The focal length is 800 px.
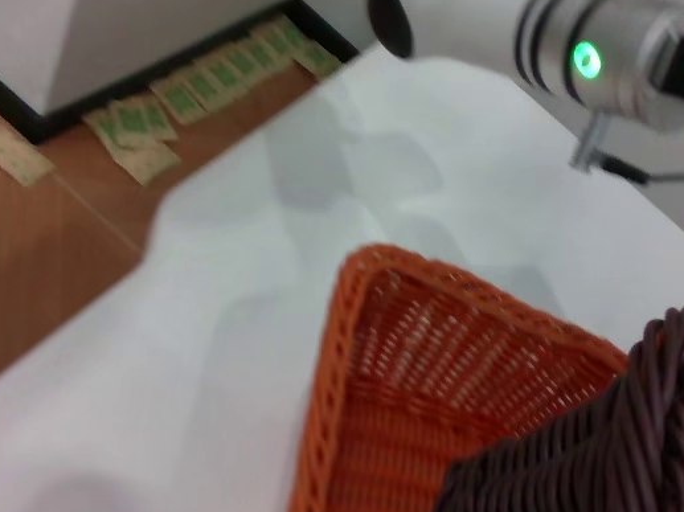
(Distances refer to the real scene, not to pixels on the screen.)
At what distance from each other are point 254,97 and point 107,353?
4.862 feet

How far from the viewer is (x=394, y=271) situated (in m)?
0.406

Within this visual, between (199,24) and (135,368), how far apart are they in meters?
1.369

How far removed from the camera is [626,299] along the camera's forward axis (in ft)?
2.139

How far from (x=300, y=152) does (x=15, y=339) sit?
843mm

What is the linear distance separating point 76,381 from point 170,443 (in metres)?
0.055

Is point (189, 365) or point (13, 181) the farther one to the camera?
point (13, 181)

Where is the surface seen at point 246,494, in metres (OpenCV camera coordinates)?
(-0.047, 0.119, 0.405)

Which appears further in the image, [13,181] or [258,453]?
[13,181]

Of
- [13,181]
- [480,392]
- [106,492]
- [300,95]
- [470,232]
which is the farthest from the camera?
[300,95]

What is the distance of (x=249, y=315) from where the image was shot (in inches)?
18.40

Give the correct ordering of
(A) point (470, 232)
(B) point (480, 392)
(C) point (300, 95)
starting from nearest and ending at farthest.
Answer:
(B) point (480, 392) → (A) point (470, 232) → (C) point (300, 95)

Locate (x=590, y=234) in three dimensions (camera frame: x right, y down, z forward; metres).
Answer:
(0.214, -0.018, 0.682)

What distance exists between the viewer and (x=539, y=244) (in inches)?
25.20

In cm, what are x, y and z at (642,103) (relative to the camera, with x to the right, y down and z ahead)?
(15.9, -8.1, 42.1)

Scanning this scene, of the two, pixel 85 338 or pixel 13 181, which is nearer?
pixel 85 338

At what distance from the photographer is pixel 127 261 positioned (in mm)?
1412

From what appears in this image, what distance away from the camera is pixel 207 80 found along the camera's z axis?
1.783 m

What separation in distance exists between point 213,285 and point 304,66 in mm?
1595

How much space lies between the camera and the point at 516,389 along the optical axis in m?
0.459

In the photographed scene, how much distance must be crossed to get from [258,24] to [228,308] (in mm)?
1608

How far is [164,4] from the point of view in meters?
1.465

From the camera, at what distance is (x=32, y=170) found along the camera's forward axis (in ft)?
4.681
